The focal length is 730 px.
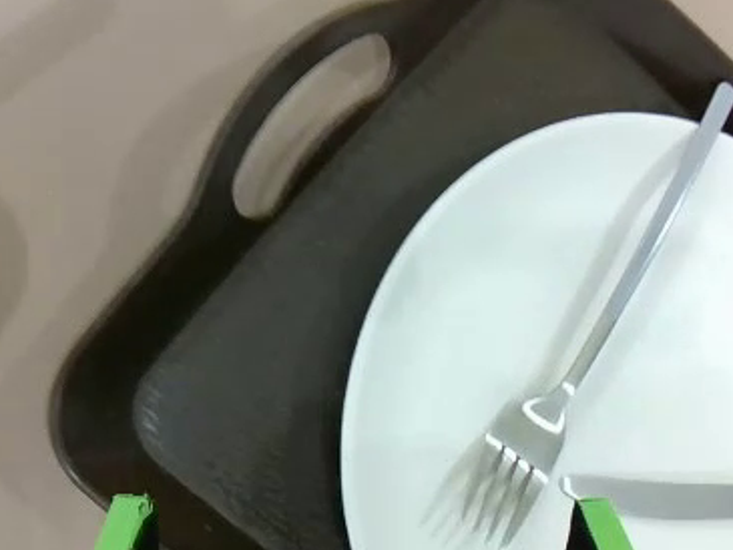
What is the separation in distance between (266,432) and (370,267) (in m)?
0.07

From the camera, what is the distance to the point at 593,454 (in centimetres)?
24.9

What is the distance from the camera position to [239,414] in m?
0.24

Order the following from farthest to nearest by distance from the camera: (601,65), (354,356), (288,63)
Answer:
(601,65), (354,356), (288,63)

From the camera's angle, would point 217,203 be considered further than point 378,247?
No

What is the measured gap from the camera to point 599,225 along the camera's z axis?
25.9cm

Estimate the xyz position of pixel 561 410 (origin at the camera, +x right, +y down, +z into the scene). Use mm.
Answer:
(69, 48, 249)

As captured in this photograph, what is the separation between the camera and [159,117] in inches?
10.22

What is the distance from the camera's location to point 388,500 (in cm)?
22.7

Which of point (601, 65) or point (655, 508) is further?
point (601, 65)

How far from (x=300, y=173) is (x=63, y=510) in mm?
147

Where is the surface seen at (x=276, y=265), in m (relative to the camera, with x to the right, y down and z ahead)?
(-0.031, -0.003, 0.253)

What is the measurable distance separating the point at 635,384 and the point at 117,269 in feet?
0.63

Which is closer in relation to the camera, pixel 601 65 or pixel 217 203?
pixel 217 203

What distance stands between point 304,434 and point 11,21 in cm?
19.8

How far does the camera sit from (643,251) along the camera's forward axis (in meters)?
0.26

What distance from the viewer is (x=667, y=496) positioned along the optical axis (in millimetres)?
250

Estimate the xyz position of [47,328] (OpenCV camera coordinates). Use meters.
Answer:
(-0.112, 0.018, 0.240)

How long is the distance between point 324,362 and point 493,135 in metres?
0.11

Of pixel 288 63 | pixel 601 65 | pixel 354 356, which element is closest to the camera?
pixel 288 63

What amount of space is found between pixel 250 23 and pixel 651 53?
16.8 centimetres

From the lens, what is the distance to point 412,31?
26.8 cm

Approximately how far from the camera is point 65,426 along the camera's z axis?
20.9 centimetres
